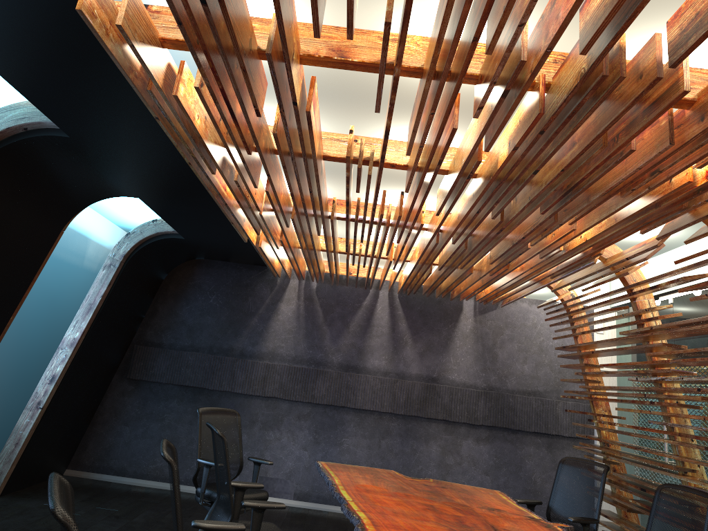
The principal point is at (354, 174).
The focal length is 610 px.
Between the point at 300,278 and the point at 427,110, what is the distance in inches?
240

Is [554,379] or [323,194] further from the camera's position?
[554,379]

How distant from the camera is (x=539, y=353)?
338 inches

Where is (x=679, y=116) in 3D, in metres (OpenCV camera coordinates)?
(1.63, -0.29, 3.03)

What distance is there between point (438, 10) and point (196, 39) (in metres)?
1.06

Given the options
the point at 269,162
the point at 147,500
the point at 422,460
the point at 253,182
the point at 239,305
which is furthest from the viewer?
the point at 239,305

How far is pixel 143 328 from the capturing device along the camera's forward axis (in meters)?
8.63

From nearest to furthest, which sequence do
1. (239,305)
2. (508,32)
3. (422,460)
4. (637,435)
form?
(508,32) → (637,435) → (422,460) → (239,305)

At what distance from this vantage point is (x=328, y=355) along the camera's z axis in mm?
8542

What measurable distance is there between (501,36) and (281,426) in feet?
23.6

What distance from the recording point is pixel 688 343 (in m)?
6.73

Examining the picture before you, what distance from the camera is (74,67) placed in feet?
10.7

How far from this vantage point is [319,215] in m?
5.47

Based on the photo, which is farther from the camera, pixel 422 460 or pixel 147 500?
pixel 422 460

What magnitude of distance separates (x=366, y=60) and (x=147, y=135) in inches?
75.0

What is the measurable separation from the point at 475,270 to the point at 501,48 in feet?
16.6

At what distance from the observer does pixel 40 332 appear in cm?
792

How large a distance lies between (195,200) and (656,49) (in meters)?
4.25

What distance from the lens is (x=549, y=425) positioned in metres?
8.27

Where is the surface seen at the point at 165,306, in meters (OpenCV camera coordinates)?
(-2.71, 1.90, 8.73)

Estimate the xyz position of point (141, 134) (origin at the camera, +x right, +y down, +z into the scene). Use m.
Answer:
(-1.44, -0.27, 4.12)

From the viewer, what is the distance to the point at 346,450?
816cm

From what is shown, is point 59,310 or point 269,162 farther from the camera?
point 59,310
